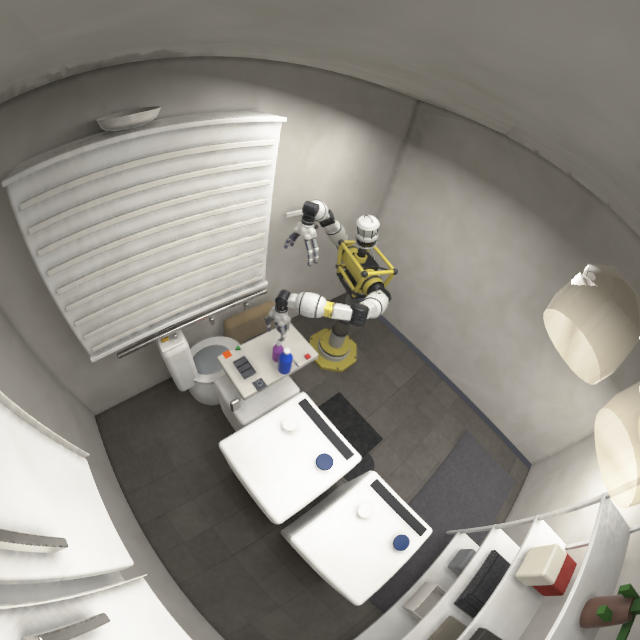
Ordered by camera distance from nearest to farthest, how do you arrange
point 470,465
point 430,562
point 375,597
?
point 375,597, point 430,562, point 470,465

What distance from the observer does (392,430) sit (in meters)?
2.64

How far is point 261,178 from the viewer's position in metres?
1.43

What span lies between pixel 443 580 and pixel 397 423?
1721 mm

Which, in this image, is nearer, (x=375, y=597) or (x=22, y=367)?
(x=22, y=367)

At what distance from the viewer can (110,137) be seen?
0.72m

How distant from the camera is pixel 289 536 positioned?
48.14 inches

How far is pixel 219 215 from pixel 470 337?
2.75 metres

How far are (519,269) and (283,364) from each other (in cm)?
225.0

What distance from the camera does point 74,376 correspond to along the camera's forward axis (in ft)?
5.30

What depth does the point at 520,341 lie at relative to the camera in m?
2.29

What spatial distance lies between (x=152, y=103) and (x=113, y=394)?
2.45 meters

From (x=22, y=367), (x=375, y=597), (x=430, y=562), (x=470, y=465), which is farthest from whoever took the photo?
(x=470, y=465)

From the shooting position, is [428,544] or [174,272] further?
[428,544]

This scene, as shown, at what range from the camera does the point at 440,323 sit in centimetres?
303.9

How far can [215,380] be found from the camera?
2.01 meters

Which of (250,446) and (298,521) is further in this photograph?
(298,521)

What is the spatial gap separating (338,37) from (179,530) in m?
2.98

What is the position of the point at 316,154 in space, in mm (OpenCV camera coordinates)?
(-28, -1309, 1909)

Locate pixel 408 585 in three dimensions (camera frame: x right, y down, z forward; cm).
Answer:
(78.7, 236.0, 154.0)

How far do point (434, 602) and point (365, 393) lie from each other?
229.0 centimetres

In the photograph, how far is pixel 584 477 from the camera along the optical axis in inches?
54.97

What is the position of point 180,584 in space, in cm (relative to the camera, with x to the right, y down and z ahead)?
(-112.8, 213.9, 127.3)
